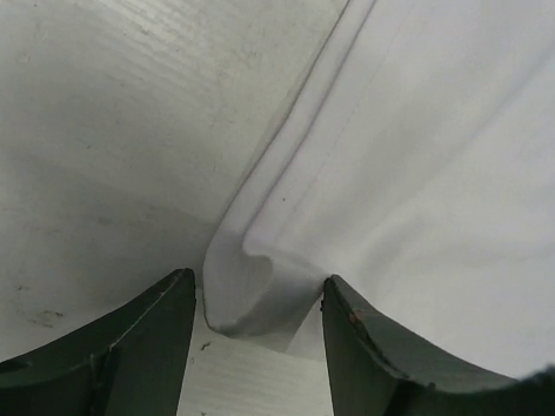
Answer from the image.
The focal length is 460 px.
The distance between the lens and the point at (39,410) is 2.1 inches.
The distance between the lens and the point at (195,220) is 5.7 inches.
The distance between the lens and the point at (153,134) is 5.2 inches.
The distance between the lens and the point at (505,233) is 8.2 inches.
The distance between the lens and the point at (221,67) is 5.2 inches.
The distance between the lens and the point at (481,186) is 7.5 inches.
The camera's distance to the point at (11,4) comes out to 4.2 inches.
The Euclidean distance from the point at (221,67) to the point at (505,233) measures 5.9 inches.
